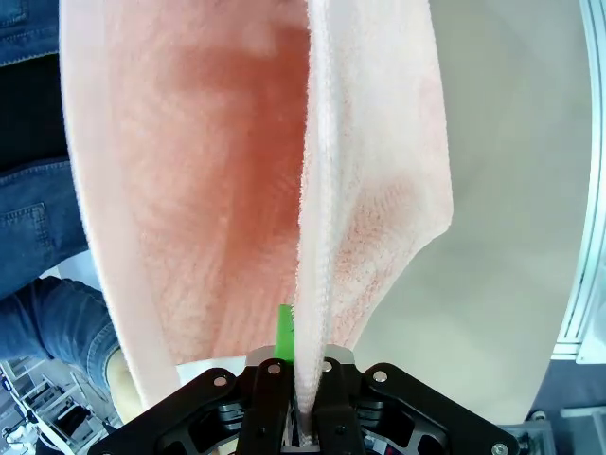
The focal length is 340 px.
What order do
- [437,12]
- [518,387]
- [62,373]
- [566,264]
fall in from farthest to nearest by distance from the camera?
[62,373], [518,387], [566,264], [437,12]

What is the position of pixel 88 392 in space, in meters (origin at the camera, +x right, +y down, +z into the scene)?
(-2.603, 1.946, 3.302)

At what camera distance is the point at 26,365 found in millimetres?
3564

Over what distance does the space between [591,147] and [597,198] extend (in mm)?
203

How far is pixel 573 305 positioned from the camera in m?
0.554

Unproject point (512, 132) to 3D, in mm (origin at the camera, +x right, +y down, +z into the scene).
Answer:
(288, -137, 396)

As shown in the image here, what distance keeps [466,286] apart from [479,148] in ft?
0.695

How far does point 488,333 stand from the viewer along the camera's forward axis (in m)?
0.500

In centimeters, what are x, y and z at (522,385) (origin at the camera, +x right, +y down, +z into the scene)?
(40.7, 28.2, 50.2)

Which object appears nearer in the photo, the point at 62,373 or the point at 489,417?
the point at 489,417

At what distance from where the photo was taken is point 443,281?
50.3 centimetres

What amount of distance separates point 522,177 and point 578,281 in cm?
33.3

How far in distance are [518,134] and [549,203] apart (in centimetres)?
11.0

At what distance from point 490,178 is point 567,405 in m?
1.799

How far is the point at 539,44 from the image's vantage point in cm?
33.8

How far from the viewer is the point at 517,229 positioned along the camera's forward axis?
1.426ft

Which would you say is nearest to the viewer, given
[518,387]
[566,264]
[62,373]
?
[566,264]

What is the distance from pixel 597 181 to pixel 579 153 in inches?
7.57

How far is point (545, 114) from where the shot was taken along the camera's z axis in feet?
1.208

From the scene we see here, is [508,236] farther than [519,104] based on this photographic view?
Yes

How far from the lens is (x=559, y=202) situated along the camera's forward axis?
0.397 metres

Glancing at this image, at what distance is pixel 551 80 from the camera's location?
34.8cm

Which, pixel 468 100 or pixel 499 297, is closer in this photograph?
pixel 468 100
